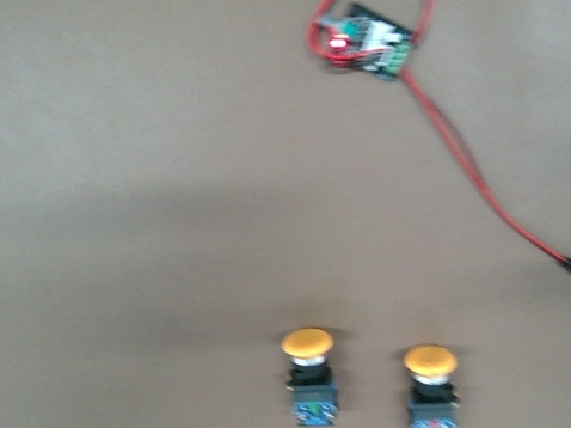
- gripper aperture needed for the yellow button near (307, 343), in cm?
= 4.0
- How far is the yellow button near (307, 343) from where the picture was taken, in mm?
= 371
